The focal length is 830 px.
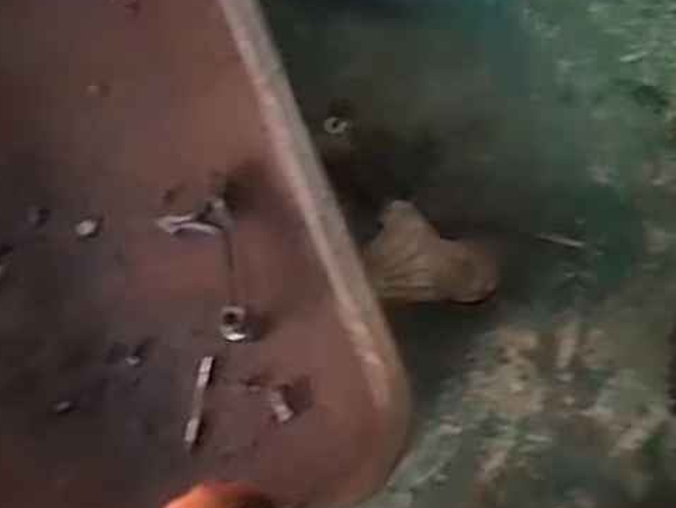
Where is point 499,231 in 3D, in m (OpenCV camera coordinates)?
(0.146, -0.020, 0.743)

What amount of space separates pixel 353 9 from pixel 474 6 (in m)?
0.123

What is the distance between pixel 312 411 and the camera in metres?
0.733

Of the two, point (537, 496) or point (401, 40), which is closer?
point (537, 496)

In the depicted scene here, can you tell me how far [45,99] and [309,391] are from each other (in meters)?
0.383

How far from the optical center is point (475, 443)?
715 mm

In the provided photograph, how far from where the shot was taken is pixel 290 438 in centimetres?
72.7

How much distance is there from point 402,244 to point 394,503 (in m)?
0.213

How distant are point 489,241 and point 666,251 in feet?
0.542

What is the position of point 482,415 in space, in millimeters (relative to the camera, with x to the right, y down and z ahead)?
(125, 138, 719)

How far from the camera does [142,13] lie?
85.1cm

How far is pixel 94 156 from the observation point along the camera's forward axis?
32.42 inches

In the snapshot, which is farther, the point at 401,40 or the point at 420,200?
the point at 401,40

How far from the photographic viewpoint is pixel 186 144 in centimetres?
81.4

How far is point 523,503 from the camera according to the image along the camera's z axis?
697 mm

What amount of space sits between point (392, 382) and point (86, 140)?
39.6 centimetres

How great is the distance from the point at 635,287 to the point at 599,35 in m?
0.268

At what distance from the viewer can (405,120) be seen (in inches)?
33.87

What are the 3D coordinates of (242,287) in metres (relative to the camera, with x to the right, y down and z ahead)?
(-0.082, 0.028, 0.769)

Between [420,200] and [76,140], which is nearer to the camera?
[420,200]

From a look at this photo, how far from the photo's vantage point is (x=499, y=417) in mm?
717
